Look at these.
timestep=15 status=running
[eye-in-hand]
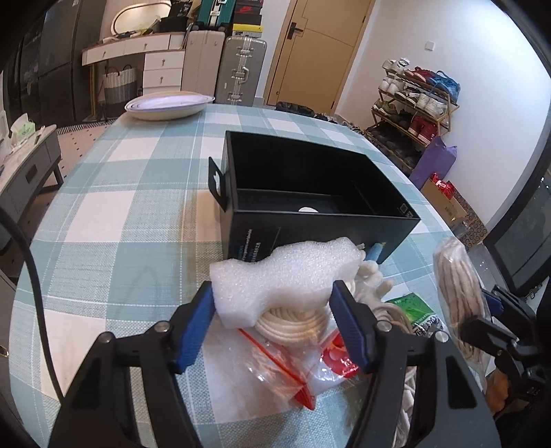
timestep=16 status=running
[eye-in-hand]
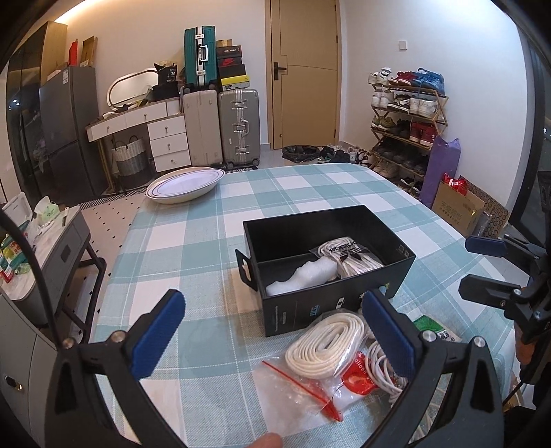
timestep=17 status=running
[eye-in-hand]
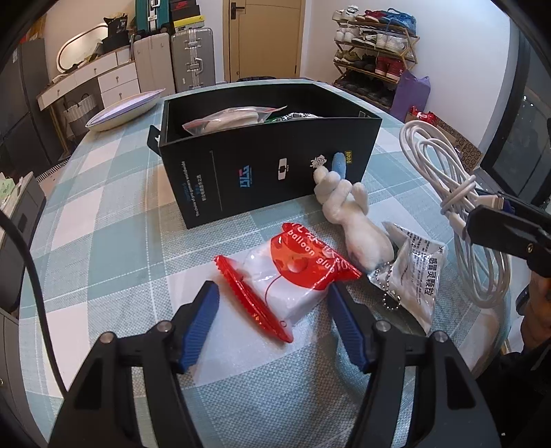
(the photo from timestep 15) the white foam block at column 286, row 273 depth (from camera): 11.5 cm.
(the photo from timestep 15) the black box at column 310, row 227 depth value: 14.0 cm.
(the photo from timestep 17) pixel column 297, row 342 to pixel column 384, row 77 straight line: 161.8 cm.
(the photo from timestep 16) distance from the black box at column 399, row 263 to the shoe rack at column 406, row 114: 154.1 cm.
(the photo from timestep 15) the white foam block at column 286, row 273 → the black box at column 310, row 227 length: 3.9 cm.
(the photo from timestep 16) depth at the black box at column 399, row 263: 19.5 cm.
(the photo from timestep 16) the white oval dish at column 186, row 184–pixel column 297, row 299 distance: 44.8 cm.
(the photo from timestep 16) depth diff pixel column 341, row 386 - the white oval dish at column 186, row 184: -36.6 cm.
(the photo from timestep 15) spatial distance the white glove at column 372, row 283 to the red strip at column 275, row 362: 10.3 cm.
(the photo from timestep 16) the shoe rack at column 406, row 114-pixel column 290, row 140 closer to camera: The shoe rack at column 406, row 114.
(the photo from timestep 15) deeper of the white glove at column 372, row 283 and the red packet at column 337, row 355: The white glove.
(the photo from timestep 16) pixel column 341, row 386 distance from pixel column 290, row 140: 256.5 cm.
